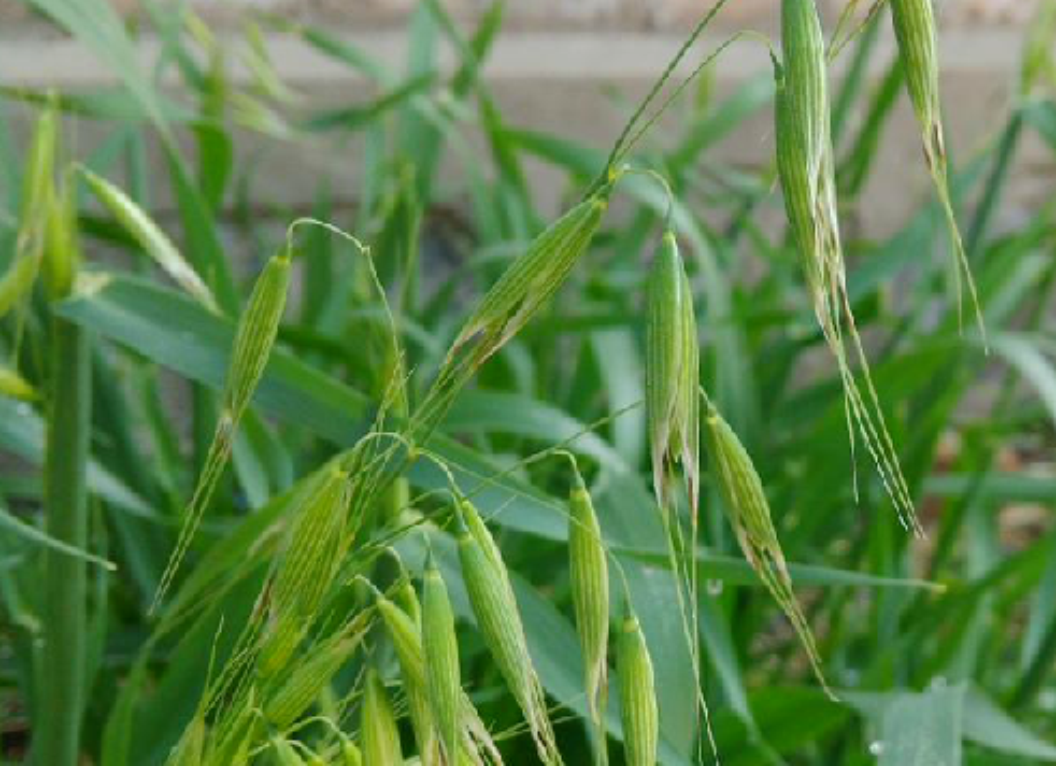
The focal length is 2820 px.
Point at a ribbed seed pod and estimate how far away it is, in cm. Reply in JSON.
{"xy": [237, 394], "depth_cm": 37.5}
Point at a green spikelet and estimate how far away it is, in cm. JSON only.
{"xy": [755, 523], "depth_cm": 37.3}
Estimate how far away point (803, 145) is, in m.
0.350
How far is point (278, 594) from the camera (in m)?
0.364
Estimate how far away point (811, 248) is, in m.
0.347
